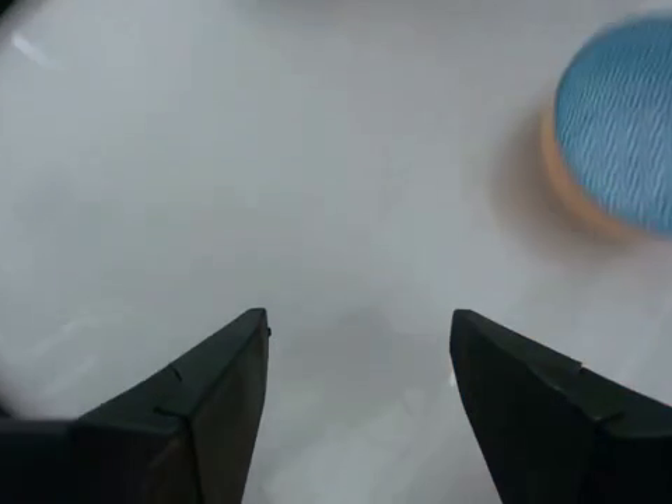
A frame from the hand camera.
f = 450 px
Question: Estimate how far from the lens the spot at pixel (639, 262) is.
Answer: 28.6cm or so.

Question: Distance from camera: which is greater, the spot at pixel (622, 164) or the spot at pixel (490, 304)?
Answer: The spot at pixel (490, 304) is the more distant one.

Question: At what distance from the camera does the spot at pixel (60, 298) appear?
Answer: Roughly 29.5cm.

Question: what depth is the spot at pixel (73, 81) at
Answer: Maybe 31.8cm.

